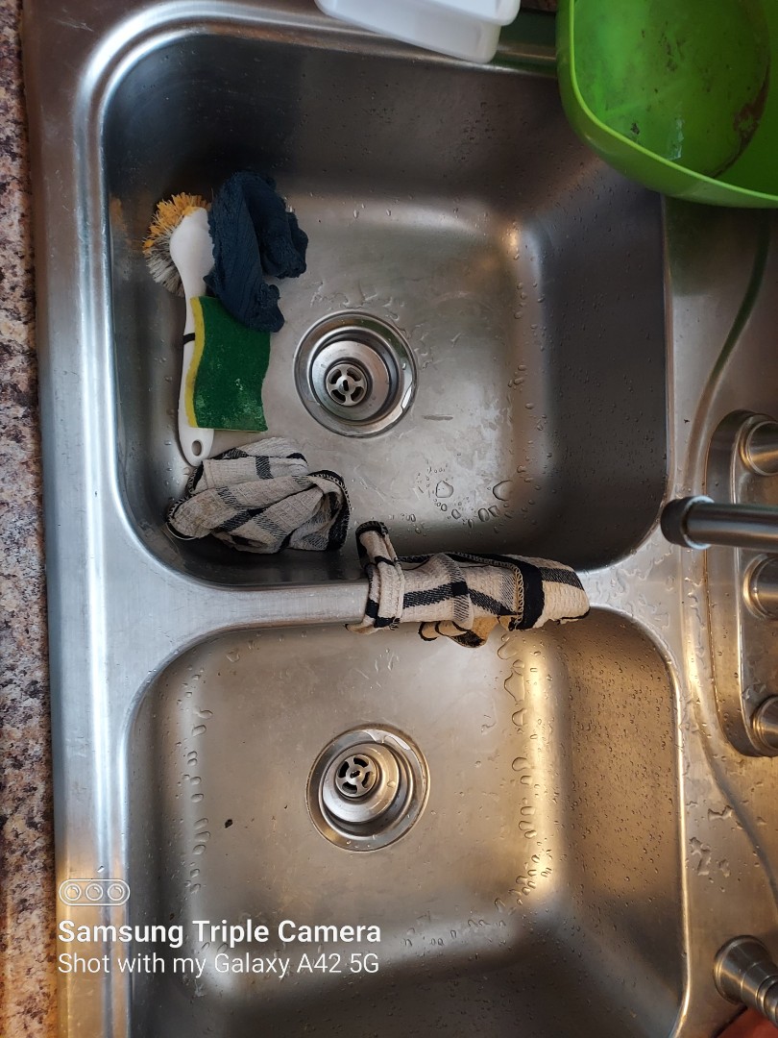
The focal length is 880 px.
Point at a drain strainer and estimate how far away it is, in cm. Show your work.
Location: (354, 374)
Opposite edges: (320, 321), (389, 426)
Size in pixels = √((389 − 320)² + (426 − 321)²) = 126 px
Physical size ≈ 11.6 cm
Depth = focal length × physical size ÷ size in pixels = 880 × 11.6 ÷ 126 = 81.0 cm
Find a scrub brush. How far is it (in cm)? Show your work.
Location: (186, 280)
Opposite edges: (177, 194), (195, 464)
Size in pixels = √((195 − 177)² + (464 − 194)²) = 271 px
Physical size ≈ 22.4 cm
Depth = focal length × physical size ÷ size in pixels = 880 × 22.4 ÷ 271 = 72.7 cm
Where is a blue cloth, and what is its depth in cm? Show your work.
Location: (254, 249)
Opposite edges: (249, 172), (257, 330)
Size in pixels = √((257 − 249)² + (330 − 172)²) = 158 px
Physical size ≈ 13.0 cm
Depth = focal length × physical size ÷ size in pixels = 880 × 13.0 ÷ 158 = 72.4 cm
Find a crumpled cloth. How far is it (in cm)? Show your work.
Location: (462, 591)
Opposite edges: (368, 582), (588, 601)
Size in pixels = √((588 − 368)² + (601 − 582)²) = 221 px
Physical size ≈ 16.9 cm
Depth = focal length × physical size ÷ size in pixels = 880 × 16.9 ÷ 221 = 67.3 cm
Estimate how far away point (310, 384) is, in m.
0.794
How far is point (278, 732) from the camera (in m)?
0.759
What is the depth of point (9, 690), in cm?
59.3
